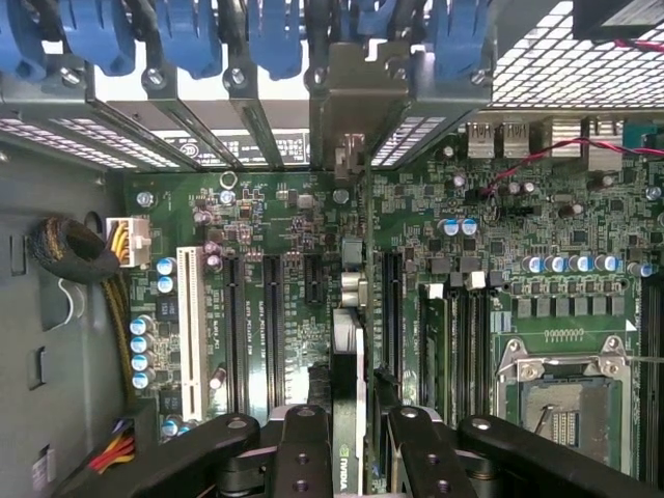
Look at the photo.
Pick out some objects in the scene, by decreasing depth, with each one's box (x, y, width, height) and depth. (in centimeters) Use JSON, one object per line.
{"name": "black expansion slot", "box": [633, 276, 31, 213], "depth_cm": 22.4}
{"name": "green motherboard", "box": [126, 160, 538, 315], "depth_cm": 21.9}
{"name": "black expansion slot", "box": [222, 257, 27, 156], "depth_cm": 21.3}
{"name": "black expansion slot", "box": [382, 253, 22, 129], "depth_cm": 21.3}
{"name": "blue capacitor", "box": [461, 219, 17, 18], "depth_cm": 21.2}
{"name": "black expansion slot", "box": [262, 256, 23, 155], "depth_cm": 21.2}
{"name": "black expansion slot", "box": [303, 254, 23, 51], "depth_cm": 21.2}
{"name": "blue capacitor", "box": [157, 276, 17, 18], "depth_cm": 20.5}
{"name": "blue capacitor", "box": [130, 315, 24, 20], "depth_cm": 20.5}
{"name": "blue capacitor", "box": [156, 257, 20, 19], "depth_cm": 20.5}
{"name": "white PCI slot", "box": [176, 247, 33, 174], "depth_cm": 20.3}
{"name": "white power connector", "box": [106, 217, 45, 51], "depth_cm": 19.1}
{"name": "black cable bundle", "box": [29, 217, 91, 67], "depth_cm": 14.7}
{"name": "blue plastic clip", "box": [355, 0, 41, 38], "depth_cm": 9.5}
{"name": "blue plastic clip", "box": [248, 0, 55, 81], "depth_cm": 9.2}
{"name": "blue plastic clip", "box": [427, 0, 62, 81], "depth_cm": 9.1}
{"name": "blue plastic clip", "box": [156, 0, 66, 80], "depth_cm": 8.8}
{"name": "blue plastic clip", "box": [59, 0, 77, 76], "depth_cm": 8.7}

